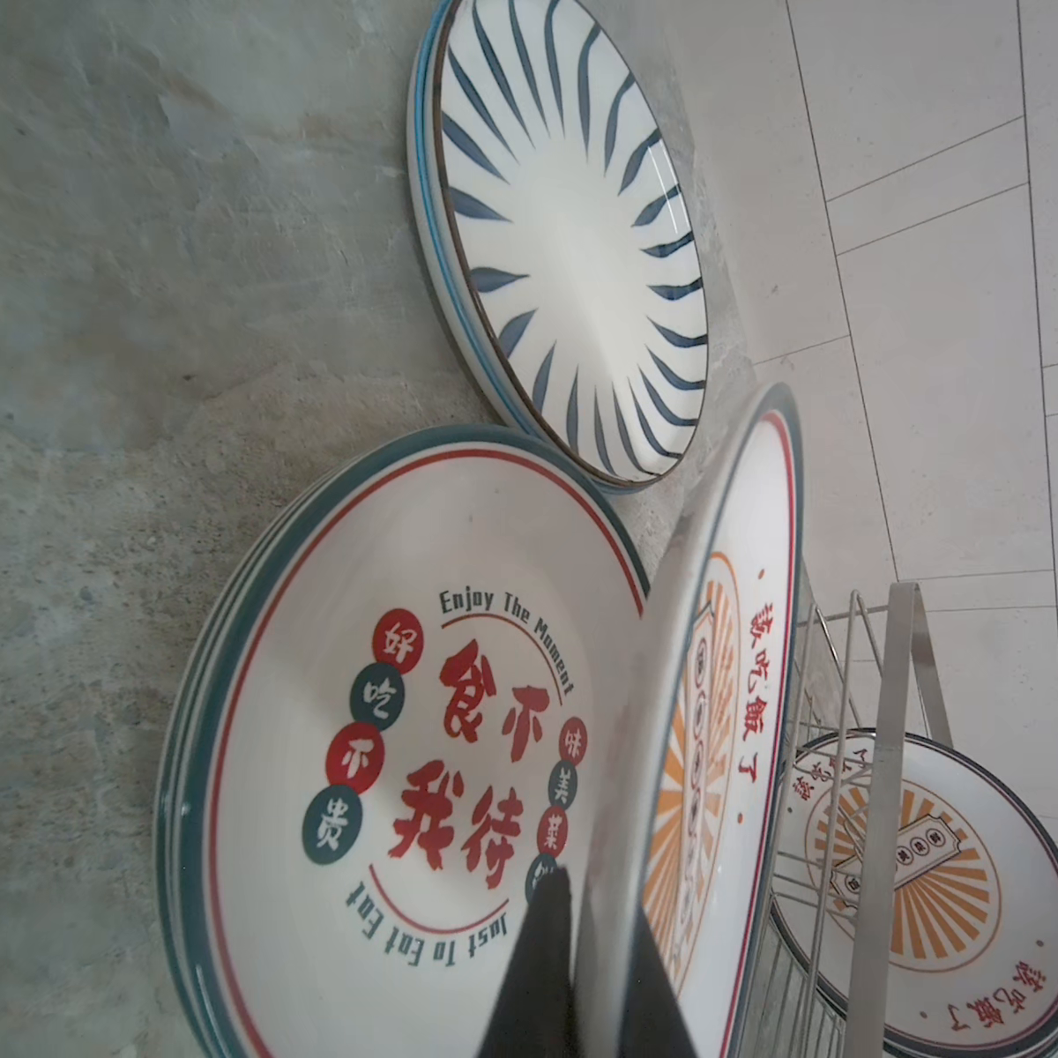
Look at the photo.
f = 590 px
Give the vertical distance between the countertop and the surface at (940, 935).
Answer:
114 mm
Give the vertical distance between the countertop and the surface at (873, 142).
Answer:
107 mm
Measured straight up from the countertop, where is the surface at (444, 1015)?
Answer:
24 mm
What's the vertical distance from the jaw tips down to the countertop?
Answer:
107 mm
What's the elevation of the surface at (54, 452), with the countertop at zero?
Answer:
0 mm
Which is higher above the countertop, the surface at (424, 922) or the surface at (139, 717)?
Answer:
the surface at (424, 922)
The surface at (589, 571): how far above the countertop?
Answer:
29 mm
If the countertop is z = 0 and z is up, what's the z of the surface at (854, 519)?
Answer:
41 mm
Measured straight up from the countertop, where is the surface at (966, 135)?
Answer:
160 mm
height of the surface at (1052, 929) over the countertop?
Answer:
168 mm
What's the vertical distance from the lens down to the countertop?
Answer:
169 mm
